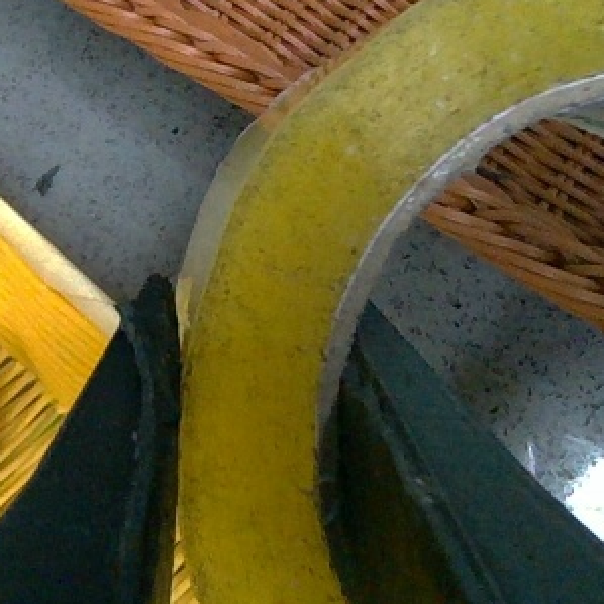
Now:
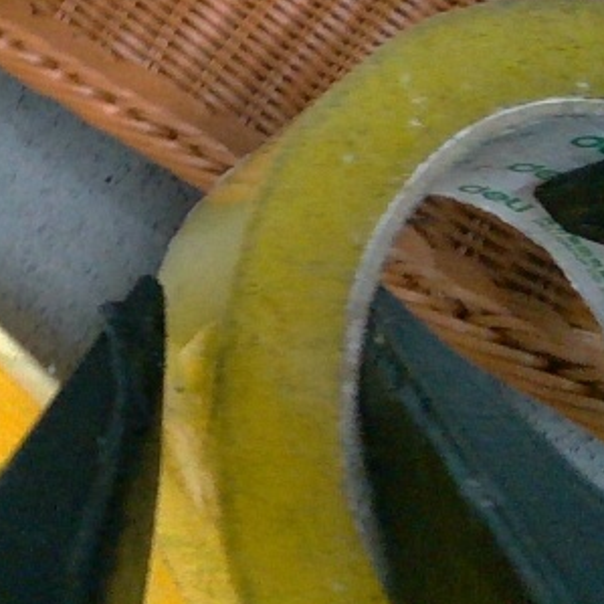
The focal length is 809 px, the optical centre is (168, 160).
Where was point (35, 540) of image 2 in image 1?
on the gripper
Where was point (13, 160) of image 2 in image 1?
[77, 110]
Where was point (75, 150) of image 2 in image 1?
[141, 101]
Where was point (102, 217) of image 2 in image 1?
[168, 168]
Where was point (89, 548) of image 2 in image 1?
on the gripper
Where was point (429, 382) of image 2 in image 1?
on the gripper
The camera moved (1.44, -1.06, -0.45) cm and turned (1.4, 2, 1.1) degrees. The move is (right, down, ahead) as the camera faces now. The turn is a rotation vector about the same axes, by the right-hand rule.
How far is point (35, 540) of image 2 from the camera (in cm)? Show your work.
Match in image 1: it moves with the camera, so can't triangulate
Estimated depth ≈ 6.0 cm
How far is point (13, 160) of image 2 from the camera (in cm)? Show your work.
Match in image 1: (77, 110)
Lens distortion: small
With the camera's turn undone = (77, 110) rotated by (-1.4, -2, -1.1) degrees = (48, 132)
Parallax in x = 48 − 13 = 35 px
Pixels from centre = 48 − 168 = -120 px
Depth = (focal length × move right − pixels from centre × move ahead) ÷ parallax = (809 × 1.44 − (-120) × (-0.45)) ÷ 35 = (1164.96 − 54) ÷ 35 = 1110.96 ÷ 35 = 31.7 cm
